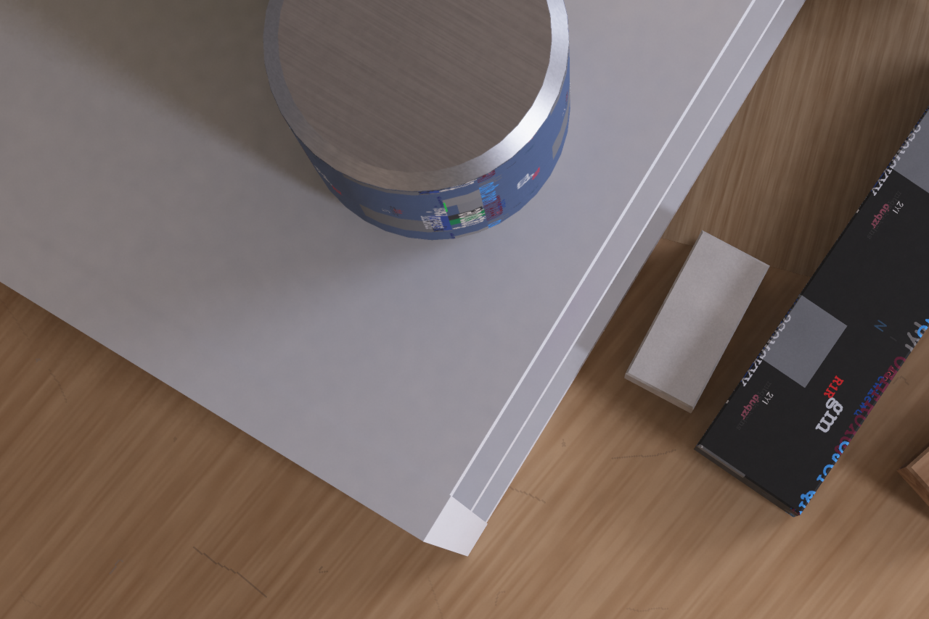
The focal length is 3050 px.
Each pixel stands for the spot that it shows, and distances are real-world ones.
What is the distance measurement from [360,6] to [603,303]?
1.442ft

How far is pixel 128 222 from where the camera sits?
0.841 metres

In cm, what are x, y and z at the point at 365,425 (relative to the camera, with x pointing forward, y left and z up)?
(83.4, 2.7, -3.2)

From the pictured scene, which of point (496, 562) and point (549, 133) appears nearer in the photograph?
point (549, 133)

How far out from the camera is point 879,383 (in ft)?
3.707

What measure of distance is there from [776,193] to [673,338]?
76 millimetres

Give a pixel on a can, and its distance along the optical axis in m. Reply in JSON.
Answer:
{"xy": [424, 104], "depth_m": 0.730}

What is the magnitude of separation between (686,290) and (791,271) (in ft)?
0.163

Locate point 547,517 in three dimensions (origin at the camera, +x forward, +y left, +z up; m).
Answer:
(1.167, -0.032, -0.080)

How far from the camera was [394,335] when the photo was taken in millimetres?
836

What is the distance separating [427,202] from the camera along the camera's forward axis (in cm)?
75.4

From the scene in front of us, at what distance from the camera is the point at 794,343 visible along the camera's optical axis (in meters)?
1.132

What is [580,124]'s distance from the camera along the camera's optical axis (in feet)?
2.753

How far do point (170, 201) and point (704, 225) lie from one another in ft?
1.234

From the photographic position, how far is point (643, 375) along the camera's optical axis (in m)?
1.145

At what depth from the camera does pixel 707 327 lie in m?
1.146

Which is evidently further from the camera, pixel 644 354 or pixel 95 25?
pixel 644 354

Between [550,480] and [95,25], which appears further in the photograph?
[550,480]
